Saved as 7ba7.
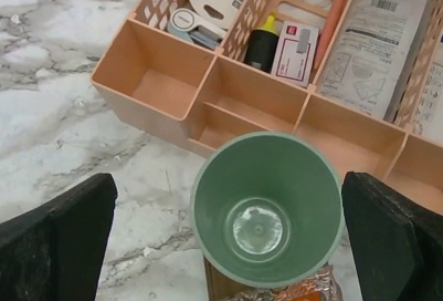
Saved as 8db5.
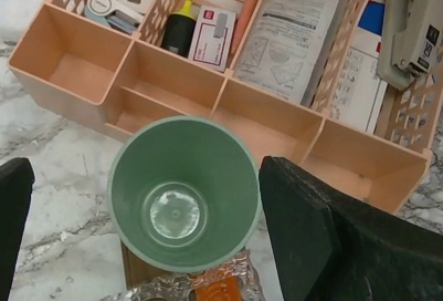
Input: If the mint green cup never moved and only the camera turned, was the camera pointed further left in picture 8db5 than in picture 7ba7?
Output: no
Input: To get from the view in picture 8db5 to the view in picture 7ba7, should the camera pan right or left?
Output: left
